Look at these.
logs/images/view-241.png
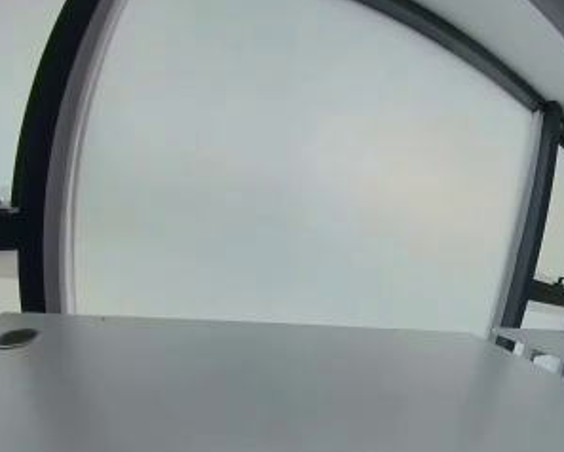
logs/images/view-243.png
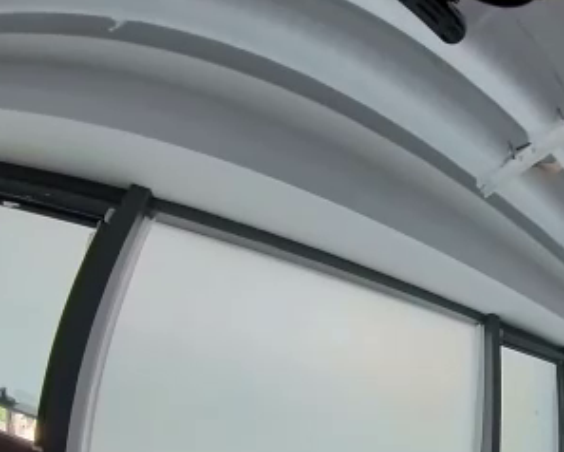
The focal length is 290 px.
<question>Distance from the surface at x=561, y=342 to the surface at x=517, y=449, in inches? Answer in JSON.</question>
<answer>{"answer_in": 32.9}</answer>
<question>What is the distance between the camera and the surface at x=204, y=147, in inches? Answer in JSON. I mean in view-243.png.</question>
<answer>{"answer_in": 33.4}</answer>
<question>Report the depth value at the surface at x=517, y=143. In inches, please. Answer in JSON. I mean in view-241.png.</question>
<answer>{"answer_in": 40.4}</answer>
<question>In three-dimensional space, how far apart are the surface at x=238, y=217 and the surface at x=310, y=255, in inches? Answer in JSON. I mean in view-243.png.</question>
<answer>{"answer_in": 11.2}</answer>
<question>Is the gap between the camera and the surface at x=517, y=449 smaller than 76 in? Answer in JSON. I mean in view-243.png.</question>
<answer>{"answer": true}</answer>
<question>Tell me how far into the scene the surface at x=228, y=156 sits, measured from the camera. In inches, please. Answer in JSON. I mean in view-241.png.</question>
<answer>{"answer_in": 32.2}</answer>
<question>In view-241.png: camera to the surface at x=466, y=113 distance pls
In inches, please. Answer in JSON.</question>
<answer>{"answer_in": 38.1}</answer>
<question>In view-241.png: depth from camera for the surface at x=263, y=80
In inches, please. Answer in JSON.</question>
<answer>{"answer_in": 32.9}</answer>
